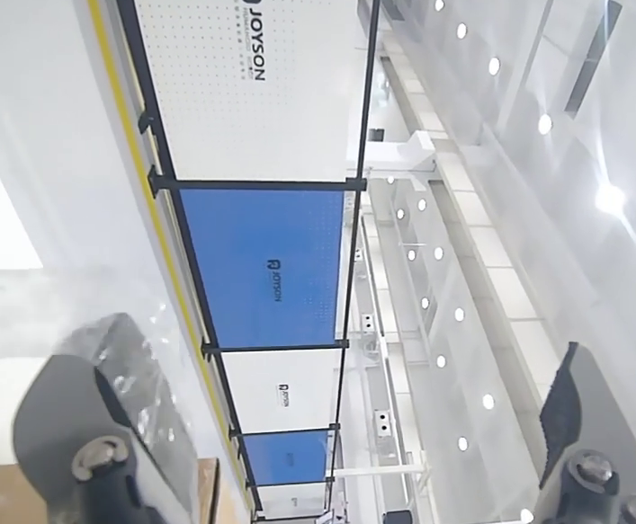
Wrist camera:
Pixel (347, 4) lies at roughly 6 feet from the camera.
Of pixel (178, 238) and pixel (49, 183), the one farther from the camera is pixel (178, 238).
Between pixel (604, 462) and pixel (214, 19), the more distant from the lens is pixel (214, 19).
